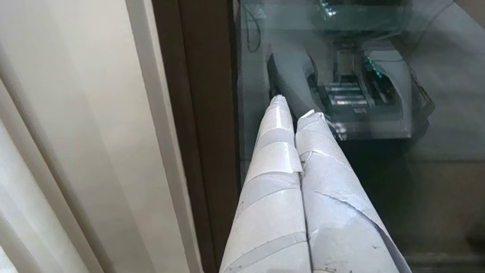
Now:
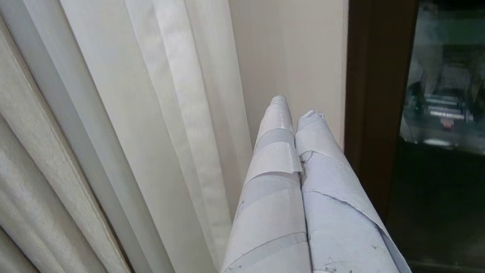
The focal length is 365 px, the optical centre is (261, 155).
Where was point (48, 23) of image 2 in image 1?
out of view
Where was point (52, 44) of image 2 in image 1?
out of view
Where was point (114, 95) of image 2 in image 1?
out of view
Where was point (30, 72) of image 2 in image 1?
out of view
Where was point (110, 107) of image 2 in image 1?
out of view
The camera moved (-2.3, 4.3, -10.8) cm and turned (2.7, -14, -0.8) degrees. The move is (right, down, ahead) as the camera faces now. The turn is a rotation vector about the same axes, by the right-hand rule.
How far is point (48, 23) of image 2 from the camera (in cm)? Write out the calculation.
Same point in image 1: out of view, so can't triangulate
Depth ~ 37.6 cm
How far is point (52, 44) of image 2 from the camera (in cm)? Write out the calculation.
Same point in image 1: out of view, so can't triangulate
Depth ~ 39.2 cm
